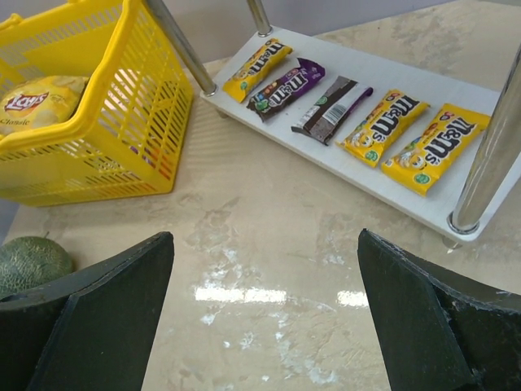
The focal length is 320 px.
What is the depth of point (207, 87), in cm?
57.1
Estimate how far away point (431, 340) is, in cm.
8.4
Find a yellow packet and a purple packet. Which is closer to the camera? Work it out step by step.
Yellow packet: at (420, 164), depth ~ 37.4 cm
Purple packet: at (281, 93), depth ~ 50.6 cm
Compare the depths: 37.4 < 50.6
Closer: yellow packet
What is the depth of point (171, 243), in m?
0.149
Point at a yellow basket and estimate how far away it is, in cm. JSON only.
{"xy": [116, 150], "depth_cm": 45.5}
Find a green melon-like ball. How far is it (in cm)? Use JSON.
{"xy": [33, 261], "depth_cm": 50.8}
